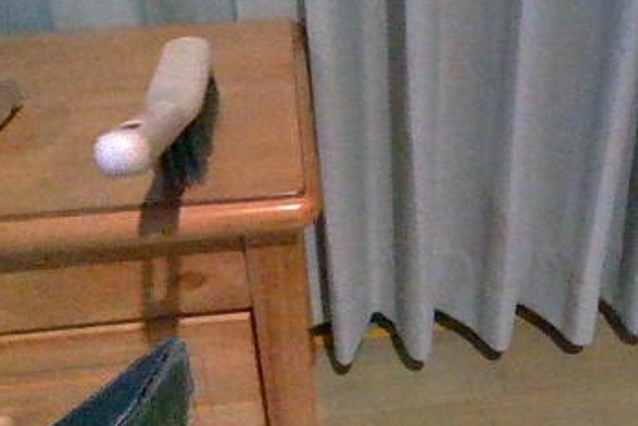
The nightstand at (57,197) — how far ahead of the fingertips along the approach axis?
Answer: approx. 328 mm
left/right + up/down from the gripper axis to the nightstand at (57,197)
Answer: left 242 mm, down 160 mm
